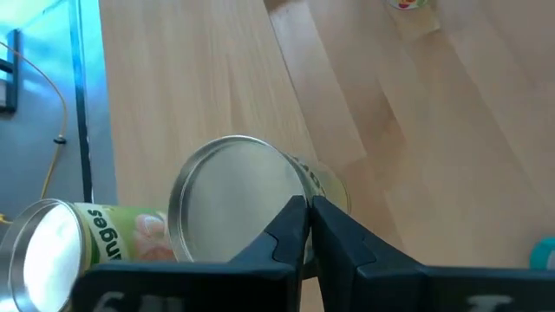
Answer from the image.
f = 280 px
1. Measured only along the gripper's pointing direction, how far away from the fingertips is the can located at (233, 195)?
0.016 m
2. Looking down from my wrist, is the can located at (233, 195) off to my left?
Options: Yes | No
Yes
